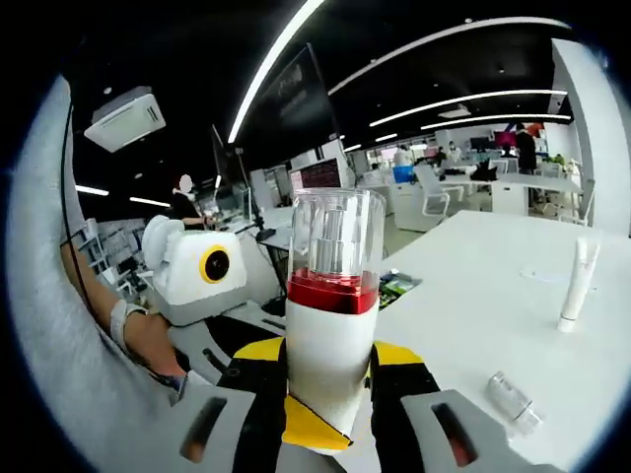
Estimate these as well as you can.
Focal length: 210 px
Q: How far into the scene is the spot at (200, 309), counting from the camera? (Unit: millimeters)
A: Approx. 125 millimeters
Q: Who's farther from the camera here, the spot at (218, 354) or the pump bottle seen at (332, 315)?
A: The spot at (218, 354)
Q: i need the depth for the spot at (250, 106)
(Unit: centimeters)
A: Approx. 261.1 centimeters
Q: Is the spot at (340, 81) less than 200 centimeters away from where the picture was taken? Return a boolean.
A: False
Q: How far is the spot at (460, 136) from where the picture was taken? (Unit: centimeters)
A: Approx. 432.9 centimeters
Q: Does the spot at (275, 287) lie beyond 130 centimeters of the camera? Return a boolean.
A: True
